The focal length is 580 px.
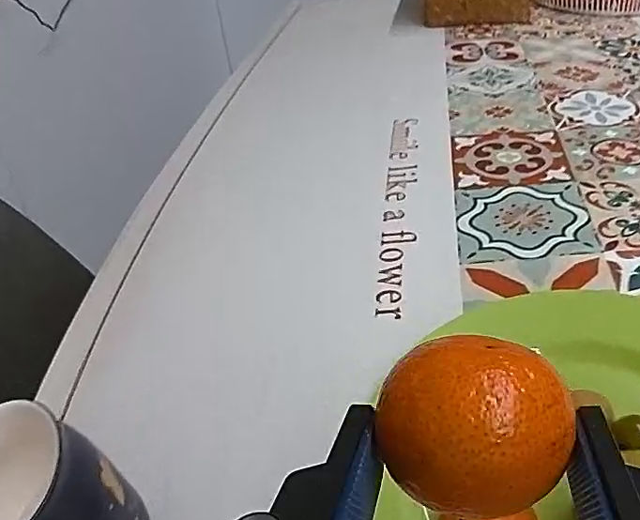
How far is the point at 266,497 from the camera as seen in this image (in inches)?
11.04

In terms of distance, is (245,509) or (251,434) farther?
(251,434)

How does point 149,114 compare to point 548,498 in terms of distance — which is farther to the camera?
point 149,114

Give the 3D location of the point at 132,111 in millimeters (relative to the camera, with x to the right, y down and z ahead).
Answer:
(-482, -361, 1361)

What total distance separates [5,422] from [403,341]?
0.755ft

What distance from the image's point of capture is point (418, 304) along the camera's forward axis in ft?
1.189

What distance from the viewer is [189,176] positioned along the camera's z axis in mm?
568

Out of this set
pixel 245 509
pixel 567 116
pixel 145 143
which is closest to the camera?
pixel 245 509

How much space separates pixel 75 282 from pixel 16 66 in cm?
71.0

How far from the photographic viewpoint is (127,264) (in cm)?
47.2

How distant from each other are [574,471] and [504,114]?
19.41 inches

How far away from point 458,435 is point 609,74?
24.48 inches

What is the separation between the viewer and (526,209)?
16.23 inches

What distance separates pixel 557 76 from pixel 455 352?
22.87 inches

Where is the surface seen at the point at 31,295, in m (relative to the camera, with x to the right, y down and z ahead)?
(-0.249, 0.027, 0.447)

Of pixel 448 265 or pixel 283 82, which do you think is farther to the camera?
pixel 283 82

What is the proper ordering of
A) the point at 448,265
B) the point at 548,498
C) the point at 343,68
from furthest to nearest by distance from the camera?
the point at 343,68, the point at 448,265, the point at 548,498

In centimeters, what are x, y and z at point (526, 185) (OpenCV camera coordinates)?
(16.3, -6.1, 43.6)

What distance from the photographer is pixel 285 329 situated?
0.370 m

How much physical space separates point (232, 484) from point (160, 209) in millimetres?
307

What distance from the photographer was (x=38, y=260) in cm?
46.3

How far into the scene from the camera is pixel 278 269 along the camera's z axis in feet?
1.380

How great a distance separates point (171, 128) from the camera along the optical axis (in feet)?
5.088
